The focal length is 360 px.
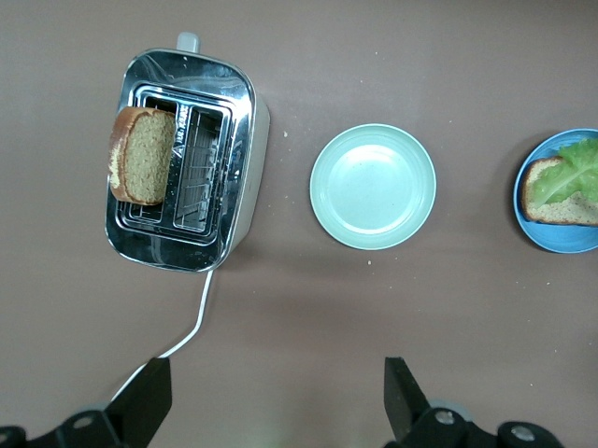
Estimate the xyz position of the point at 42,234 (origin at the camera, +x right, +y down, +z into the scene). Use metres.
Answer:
(-0.441, 0.011, 0.610)

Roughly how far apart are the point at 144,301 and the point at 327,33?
1.765 ft

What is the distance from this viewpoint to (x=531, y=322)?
2.076 feet

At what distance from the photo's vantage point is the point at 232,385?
2.148ft

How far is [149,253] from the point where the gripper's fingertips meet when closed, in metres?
0.313

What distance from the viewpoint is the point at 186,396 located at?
659mm

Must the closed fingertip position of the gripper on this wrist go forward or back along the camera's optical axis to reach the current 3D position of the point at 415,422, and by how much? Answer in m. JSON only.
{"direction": "back", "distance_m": 0.055}

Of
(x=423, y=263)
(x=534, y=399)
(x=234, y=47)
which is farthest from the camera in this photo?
(x=534, y=399)

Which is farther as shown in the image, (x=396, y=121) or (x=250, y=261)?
(x=250, y=261)

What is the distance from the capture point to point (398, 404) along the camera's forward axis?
12.6cm

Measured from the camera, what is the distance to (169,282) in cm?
62.3

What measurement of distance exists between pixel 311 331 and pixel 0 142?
0.603 meters

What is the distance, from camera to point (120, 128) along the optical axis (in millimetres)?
352

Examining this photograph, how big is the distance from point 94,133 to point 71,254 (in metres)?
0.211

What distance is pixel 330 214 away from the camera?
589mm

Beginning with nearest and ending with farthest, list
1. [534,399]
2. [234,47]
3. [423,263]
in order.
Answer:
[234,47] → [423,263] → [534,399]

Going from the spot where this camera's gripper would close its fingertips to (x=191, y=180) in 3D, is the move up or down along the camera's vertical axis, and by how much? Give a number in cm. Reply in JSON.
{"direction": "up", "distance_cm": 11.9}

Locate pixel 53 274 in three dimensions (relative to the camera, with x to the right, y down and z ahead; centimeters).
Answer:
(-43.0, 8.1, 62.1)

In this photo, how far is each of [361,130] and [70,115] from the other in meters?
0.465

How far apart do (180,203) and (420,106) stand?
0.399 meters

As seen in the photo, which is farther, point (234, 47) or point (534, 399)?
point (534, 399)

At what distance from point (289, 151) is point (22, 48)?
44.4 centimetres

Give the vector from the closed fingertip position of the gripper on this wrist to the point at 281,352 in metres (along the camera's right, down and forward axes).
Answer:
(-0.026, 0.159, 0.479)

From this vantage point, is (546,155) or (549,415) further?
(549,415)

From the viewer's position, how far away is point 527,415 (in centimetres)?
66.3

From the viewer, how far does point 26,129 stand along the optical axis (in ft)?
1.906

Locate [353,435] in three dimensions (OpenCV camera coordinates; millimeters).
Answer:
(96, 388, 672)
